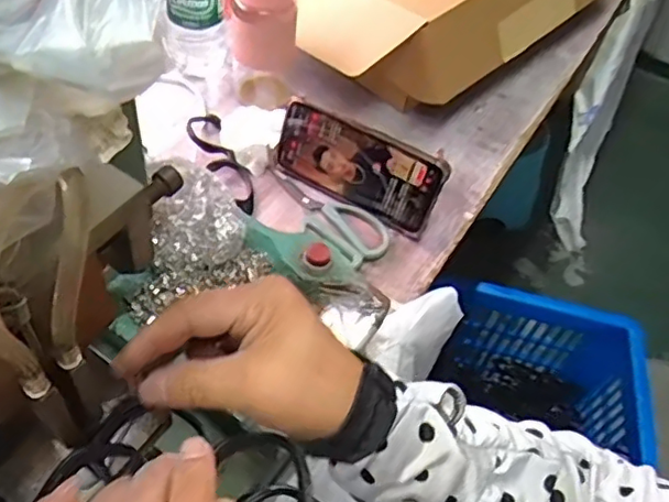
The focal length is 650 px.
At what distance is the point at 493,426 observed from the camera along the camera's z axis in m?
0.34

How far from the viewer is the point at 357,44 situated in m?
0.68

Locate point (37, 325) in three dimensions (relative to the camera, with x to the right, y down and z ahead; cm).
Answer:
(-10.7, 2.7, 22.3)

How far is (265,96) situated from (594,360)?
0.68m

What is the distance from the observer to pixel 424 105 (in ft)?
2.39

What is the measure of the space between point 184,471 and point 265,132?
19.45 inches

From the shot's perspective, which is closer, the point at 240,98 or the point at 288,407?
the point at 288,407

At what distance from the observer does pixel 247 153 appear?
2.155 feet

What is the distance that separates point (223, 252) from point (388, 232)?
0.19 meters

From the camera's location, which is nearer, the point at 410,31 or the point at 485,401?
the point at 410,31

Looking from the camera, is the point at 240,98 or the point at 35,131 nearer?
the point at 35,131

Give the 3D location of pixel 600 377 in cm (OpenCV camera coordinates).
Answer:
(41.3, 19.9, 106.9)

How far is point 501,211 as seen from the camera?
1635 mm

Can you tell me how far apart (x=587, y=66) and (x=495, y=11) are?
276mm

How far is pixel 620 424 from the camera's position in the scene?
0.98 metres

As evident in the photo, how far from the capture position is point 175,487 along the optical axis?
0.22m

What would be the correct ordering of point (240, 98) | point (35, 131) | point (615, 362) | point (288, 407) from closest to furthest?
point (35, 131) < point (288, 407) < point (240, 98) < point (615, 362)

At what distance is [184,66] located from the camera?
764mm

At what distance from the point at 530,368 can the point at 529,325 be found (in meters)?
0.11

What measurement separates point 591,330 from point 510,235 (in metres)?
0.66

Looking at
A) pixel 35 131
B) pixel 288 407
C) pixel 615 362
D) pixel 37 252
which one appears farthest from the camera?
pixel 615 362

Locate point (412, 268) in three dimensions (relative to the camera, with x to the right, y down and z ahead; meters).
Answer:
(0.071, 0.017, 0.621)

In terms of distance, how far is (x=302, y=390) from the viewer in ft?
0.89
